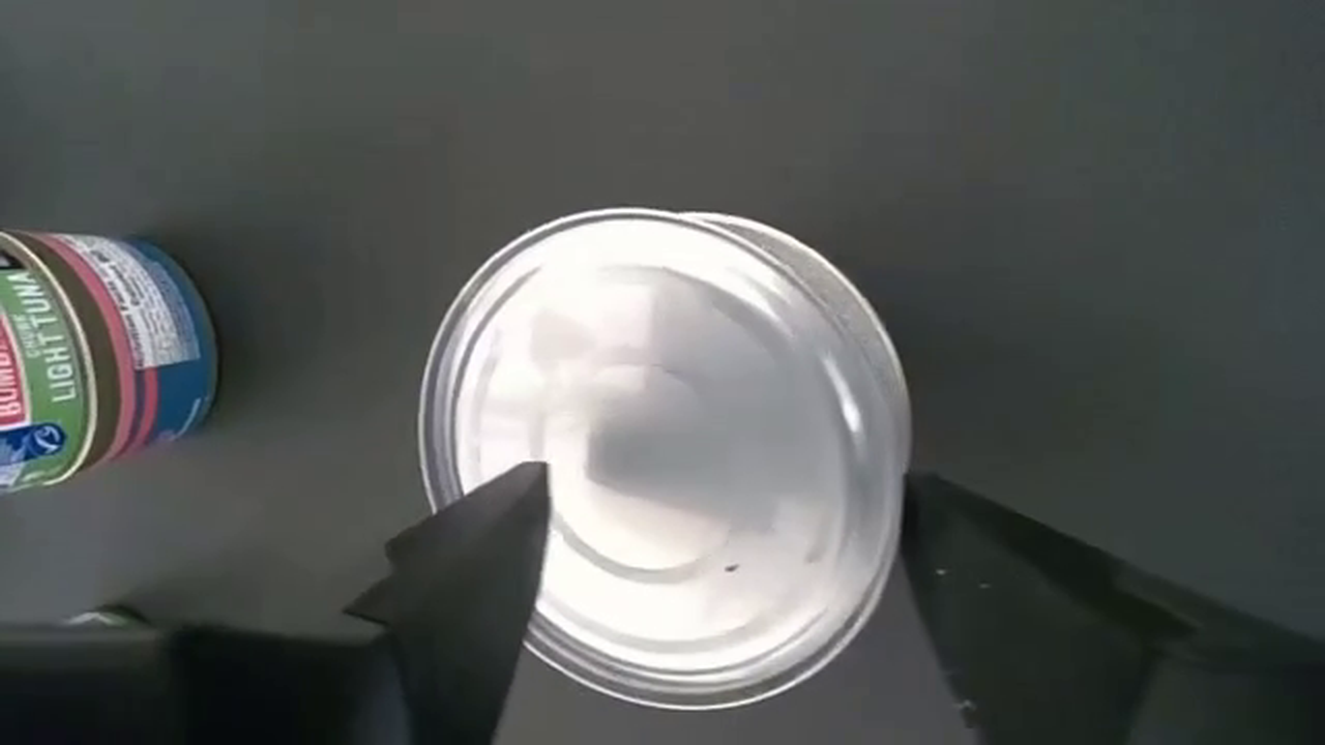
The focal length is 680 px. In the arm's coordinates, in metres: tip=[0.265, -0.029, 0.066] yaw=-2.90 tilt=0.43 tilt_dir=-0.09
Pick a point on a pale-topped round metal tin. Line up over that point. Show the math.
Pale-topped round metal tin: pixel (665, 359)
Spot straight below the gripper: (724, 491)
Error right in the picture ≈ -0.009 m
Error up in the picture ≈ 0.022 m
Picture right, in the arm's axes = (cos(yaw), sin(yaw)) = (cos(-2.90), sin(-2.90)) = (-0.971, -0.239)
Picture up, in the arm's axes = (-sin(yaw), cos(yaw)) = (0.239, -0.971)
Move = error right × picture right + error up × picture up = -0.009 × (-0.971, -0.239) + 0.022 × (0.239, -0.971) = (0.014, -0.019) m
New position = tip + move = (0.265, -0.029) + (0.014, -0.019) = (0.279, -0.048) m
Length of the move = √(0.014² + (-0.019)²) = 0.024 m
Lined up before the move (within 0.02 m)? 0.024 ≥ 0.02, so no
